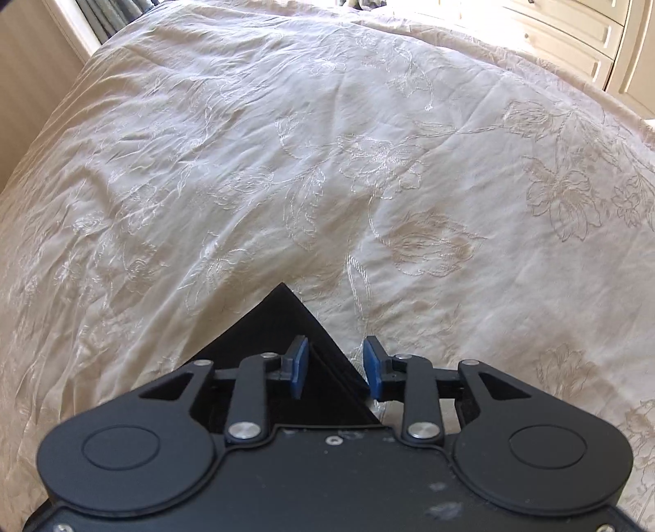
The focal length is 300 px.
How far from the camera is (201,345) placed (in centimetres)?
19.4

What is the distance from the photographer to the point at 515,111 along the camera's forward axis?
0.229 m

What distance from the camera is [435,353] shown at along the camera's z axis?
163mm

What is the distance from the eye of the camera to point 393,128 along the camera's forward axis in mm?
242

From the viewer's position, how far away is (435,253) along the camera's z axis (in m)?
0.187

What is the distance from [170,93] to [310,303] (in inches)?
18.66

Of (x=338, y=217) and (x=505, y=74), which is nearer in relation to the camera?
(x=338, y=217)

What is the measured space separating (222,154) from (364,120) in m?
0.145

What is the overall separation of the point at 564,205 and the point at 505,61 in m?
0.317

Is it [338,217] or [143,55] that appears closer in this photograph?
[338,217]

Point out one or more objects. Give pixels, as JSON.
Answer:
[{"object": "pants", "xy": [283, 323]}]

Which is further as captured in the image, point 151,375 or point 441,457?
point 151,375

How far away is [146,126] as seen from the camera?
36.8cm

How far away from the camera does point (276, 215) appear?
22.6cm

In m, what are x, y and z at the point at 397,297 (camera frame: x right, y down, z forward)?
(0.037, 0.016, 0.181)

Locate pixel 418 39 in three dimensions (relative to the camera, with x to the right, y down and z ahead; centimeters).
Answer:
(12.8, -36.3, 36.7)

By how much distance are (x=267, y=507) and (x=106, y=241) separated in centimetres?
34.7

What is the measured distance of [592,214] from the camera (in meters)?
0.166
